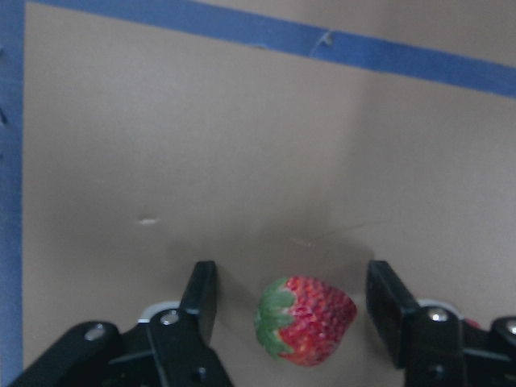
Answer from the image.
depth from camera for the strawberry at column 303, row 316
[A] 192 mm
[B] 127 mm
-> [B] 127 mm
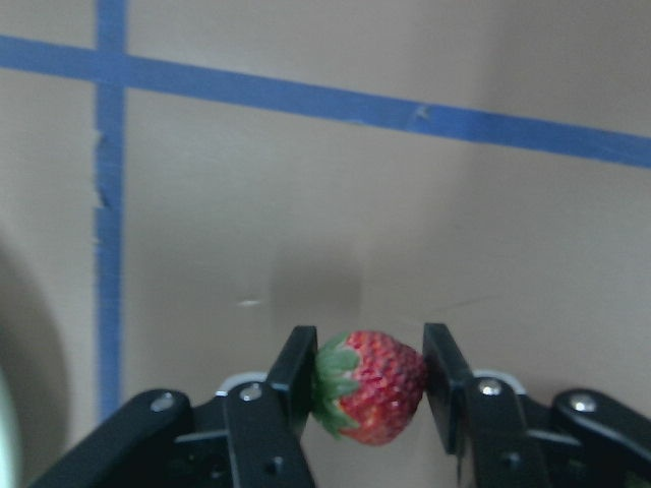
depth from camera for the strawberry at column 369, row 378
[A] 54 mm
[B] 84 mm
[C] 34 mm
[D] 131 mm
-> [D] 131 mm
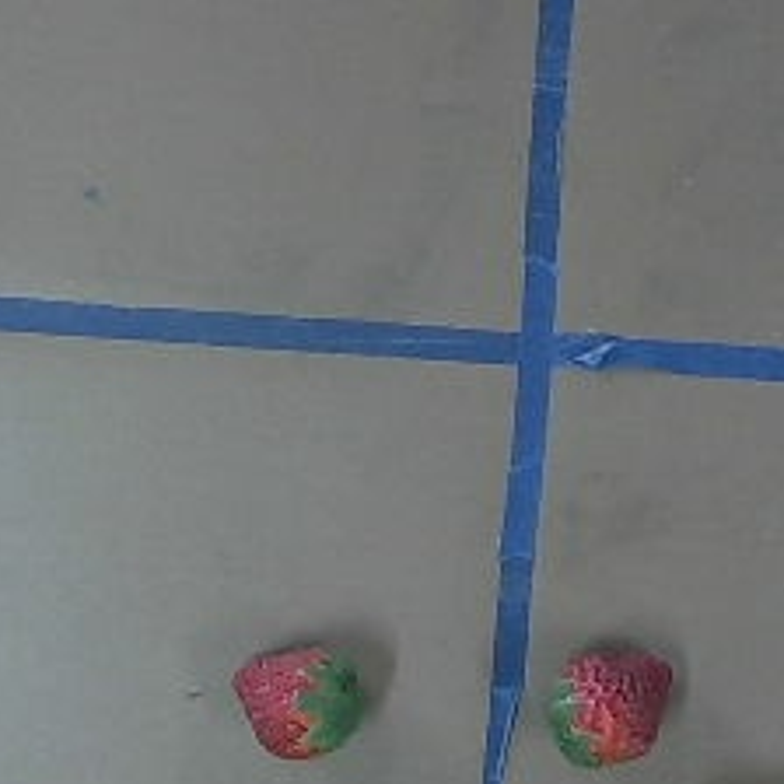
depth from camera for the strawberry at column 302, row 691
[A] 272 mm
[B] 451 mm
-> [B] 451 mm
